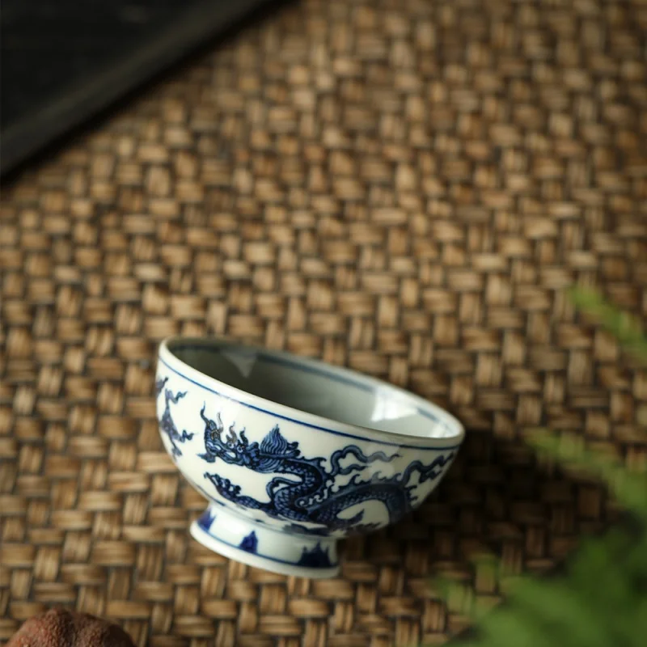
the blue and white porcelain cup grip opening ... 66 millimetres
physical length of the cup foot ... 38 millimetres
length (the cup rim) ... 74 millimetres
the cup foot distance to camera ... 312 millimetres
